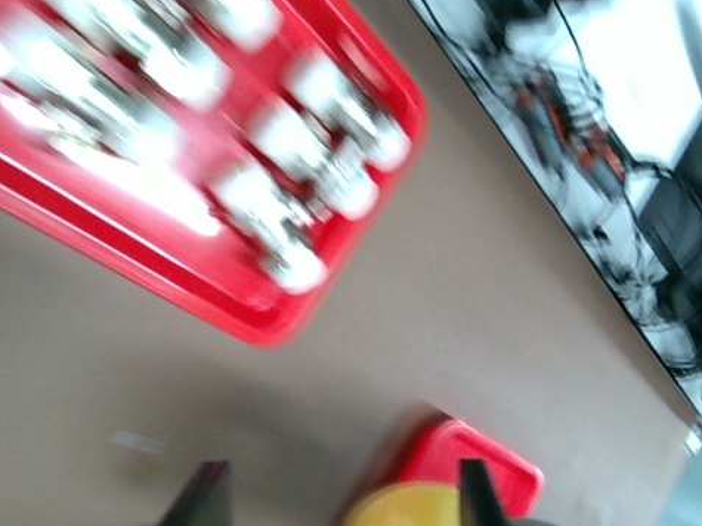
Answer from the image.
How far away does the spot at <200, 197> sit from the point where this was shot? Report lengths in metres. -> 0.445 m
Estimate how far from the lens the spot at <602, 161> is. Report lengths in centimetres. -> 72.1 cm
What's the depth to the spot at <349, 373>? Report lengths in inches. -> 22.7 in
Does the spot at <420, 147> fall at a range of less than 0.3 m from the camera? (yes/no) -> no
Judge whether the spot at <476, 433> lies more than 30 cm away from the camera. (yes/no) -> yes
